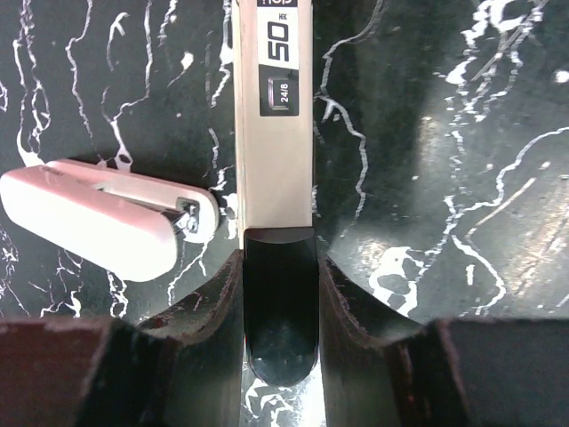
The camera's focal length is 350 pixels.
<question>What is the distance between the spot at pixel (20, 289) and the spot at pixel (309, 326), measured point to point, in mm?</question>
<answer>275</answer>
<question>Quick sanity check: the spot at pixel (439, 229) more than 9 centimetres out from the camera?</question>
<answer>yes</answer>
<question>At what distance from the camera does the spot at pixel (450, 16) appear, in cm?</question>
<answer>13.1</answer>
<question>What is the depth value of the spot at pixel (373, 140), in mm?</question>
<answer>154</answer>
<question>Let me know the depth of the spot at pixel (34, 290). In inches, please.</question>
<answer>9.9</answer>
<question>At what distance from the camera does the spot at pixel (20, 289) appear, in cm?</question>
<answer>25.6</answer>
